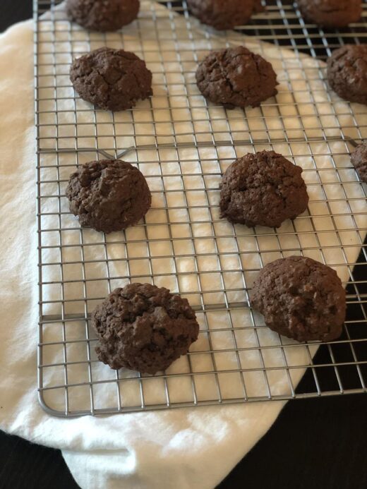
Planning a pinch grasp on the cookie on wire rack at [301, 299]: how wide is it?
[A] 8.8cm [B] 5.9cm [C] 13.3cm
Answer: B
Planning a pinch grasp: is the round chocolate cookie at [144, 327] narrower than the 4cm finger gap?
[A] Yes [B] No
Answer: B
